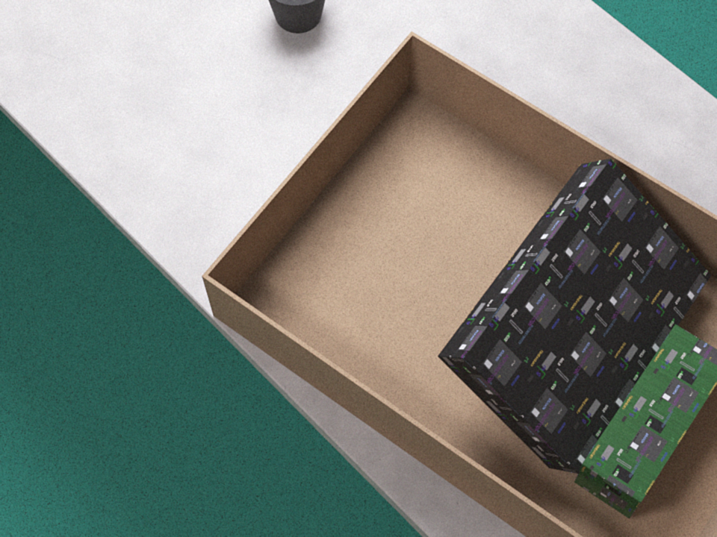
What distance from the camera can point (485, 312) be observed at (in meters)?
1.271

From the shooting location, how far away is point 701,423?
4.465ft

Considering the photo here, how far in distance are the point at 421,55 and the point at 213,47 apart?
29.2 centimetres

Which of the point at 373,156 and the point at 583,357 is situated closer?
the point at 583,357

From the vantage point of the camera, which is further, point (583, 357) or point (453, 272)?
point (453, 272)

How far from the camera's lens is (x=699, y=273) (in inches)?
54.25

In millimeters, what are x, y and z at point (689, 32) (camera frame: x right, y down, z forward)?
(663, -473, 2382)

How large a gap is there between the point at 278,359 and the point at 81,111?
16.89 inches

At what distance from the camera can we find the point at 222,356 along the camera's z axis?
6.890 ft

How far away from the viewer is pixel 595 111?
5.020ft

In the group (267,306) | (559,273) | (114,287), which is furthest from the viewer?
(114,287)

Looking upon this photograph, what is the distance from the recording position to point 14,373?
2085 mm

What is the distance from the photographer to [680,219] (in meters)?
1.381

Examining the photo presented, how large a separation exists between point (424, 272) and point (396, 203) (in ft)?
0.325

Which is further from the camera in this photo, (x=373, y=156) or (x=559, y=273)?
(x=373, y=156)

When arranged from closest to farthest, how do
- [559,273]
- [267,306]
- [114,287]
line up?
[559,273]
[267,306]
[114,287]

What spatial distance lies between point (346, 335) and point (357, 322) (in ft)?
0.068

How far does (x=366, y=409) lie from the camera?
51.64 inches

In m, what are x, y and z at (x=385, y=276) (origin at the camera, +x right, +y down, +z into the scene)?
(0.032, 0.009, 1.432)

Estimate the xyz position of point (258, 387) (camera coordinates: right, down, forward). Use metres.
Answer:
(-0.175, 0.208, 2.077)

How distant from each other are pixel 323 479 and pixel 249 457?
0.432 ft

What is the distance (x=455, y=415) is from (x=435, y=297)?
147 millimetres

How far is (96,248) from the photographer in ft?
7.160
